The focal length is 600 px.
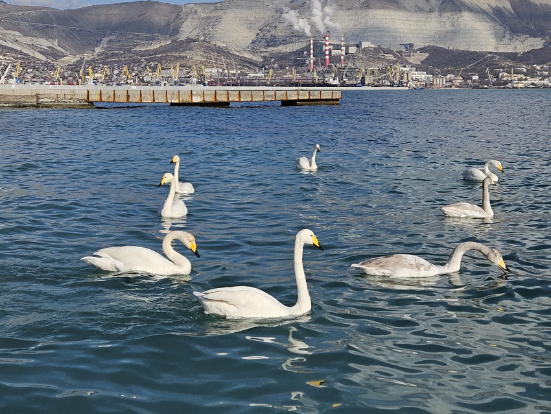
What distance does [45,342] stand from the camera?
6.49 metres

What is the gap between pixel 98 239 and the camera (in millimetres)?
10945

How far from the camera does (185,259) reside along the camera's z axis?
883cm

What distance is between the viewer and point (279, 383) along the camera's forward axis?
568cm

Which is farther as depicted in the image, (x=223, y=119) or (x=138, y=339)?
(x=223, y=119)

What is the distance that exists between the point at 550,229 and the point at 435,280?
14.4 feet

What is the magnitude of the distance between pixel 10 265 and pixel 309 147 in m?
19.8

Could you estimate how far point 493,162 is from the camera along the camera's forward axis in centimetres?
1744

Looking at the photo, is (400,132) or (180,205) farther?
(400,132)

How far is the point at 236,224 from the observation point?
40.8 feet

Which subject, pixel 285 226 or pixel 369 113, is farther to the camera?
pixel 369 113

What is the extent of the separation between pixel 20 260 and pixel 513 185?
533 inches

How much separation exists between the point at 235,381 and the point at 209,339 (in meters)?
1.01

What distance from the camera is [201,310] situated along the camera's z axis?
7.55m

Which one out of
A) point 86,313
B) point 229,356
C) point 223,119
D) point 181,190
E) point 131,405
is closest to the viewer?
point 131,405

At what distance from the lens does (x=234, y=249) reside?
10508 millimetres

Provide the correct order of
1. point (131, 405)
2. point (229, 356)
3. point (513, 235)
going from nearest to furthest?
point (131, 405) < point (229, 356) < point (513, 235)

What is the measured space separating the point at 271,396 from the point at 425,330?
7.76ft

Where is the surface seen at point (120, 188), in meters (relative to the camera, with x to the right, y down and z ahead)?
(-4.22, -0.50, 16.36)

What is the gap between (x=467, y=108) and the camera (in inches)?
2899

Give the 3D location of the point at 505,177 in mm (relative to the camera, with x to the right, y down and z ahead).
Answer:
(7210, -923, 18734)

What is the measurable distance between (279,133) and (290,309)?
28.9m

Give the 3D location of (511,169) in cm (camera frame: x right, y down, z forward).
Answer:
(812, -130, 2058)
